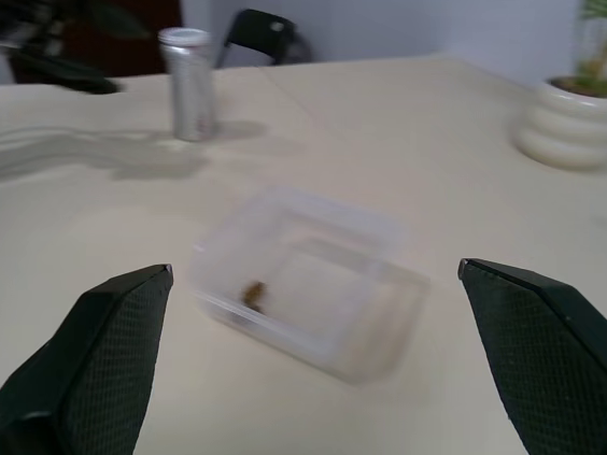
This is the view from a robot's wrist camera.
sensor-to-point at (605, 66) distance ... 0.481 m.
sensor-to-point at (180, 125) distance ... 0.496 m.
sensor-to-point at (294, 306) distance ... 0.296 m.
